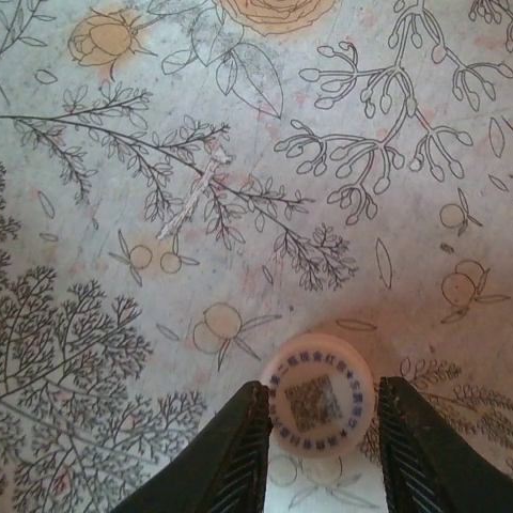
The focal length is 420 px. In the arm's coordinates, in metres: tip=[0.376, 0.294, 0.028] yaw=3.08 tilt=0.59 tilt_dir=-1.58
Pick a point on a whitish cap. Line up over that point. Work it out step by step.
Whitish cap: pixel (319, 408)
Going straight down, the gripper lands at: (324, 395)
Error right in the picture ≈ -0.002 m
Error up in the picture ≈ -0.003 m
Picture right, in the arm's axes = (cos(yaw), sin(yaw)) = (cos(3.08), sin(3.08)) = (-0.998, 0.062)
Picture up, in the arm's axes = (-sin(yaw), cos(yaw)) = (-0.062, -0.998)
Move = error right × picture right + error up × picture up = -0.002 × (-0.998, 0.062) + (-0.003) × (-0.062, -0.998) = (0.002, 0.003) m
Goal = tip + move = (0.376, 0.294) + (0.002, 0.003) = (0.378, 0.297) m
Length of the move = √(0.002² + 0.003²) = 0.004 m
Already lined up (within 0.02 m)? 0.004 < 0.02, so yes
